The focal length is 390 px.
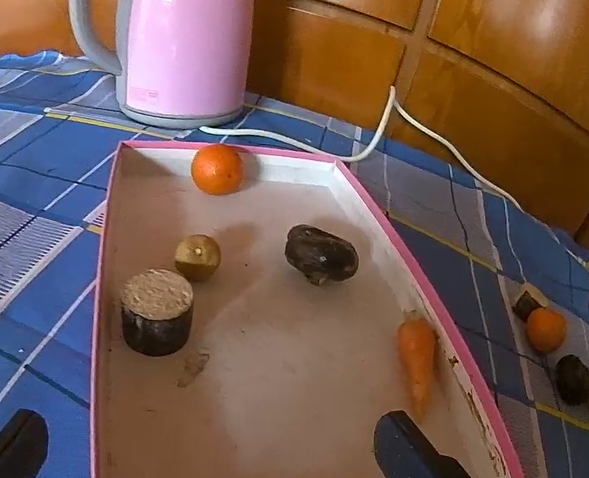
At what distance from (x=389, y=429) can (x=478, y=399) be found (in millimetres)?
118

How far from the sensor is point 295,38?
0.501 metres

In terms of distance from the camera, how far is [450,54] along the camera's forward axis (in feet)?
1.559

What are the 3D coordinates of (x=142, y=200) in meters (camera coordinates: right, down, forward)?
(-0.108, -0.029, 0.267)

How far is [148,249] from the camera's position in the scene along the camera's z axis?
23.0cm

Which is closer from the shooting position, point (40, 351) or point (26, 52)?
point (40, 351)

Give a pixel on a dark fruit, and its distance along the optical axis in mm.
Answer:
(320, 254), 229 mm

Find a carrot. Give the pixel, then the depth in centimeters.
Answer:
(418,356), 20.7 centimeters

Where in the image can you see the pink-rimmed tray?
(362, 341)

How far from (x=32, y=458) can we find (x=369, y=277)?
0.760ft

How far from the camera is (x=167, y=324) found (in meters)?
0.164

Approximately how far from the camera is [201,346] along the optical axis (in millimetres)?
186

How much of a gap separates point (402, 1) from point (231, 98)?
0.279 m

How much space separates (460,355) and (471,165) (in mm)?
424

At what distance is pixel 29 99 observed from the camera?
0.403 m

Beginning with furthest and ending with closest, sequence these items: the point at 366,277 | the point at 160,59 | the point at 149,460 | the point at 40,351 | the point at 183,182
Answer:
the point at 160,59 > the point at 183,182 > the point at 366,277 > the point at 40,351 > the point at 149,460

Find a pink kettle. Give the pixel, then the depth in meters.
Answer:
[181, 23], 0.327 meters

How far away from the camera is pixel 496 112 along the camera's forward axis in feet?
1.631

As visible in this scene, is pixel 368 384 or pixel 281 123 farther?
pixel 281 123

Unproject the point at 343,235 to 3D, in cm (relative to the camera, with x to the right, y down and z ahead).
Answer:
(3.8, -0.3, 30.1)

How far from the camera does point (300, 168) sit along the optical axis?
33.9cm

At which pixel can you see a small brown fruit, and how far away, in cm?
[197,257], 20.8 cm
